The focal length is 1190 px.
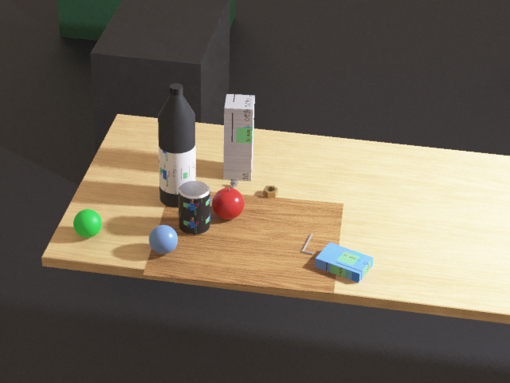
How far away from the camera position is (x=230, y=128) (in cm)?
291.1

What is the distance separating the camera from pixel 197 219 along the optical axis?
2763mm

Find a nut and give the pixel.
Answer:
[270,191]

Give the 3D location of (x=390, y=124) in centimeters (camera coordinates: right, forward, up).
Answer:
(57.9, 505.7, 28.3)

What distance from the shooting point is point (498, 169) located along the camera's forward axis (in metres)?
3.069

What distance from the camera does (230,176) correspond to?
298.9 cm

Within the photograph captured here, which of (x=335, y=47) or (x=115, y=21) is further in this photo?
(x=335, y=47)

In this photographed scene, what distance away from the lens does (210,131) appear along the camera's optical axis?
125.67 inches

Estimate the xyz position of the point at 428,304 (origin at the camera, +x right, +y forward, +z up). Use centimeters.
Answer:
(38.0, 260.4, -24.7)

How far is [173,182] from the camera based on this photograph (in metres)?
2.844

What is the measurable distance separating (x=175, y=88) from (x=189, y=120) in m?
0.084

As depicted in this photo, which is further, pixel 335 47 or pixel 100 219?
pixel 335 47

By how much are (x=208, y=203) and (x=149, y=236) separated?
0.162m

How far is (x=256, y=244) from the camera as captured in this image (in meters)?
2.768

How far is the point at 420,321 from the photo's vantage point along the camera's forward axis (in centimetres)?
398.1

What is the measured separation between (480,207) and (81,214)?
38.33 inches

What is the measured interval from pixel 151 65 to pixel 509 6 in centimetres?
256.1
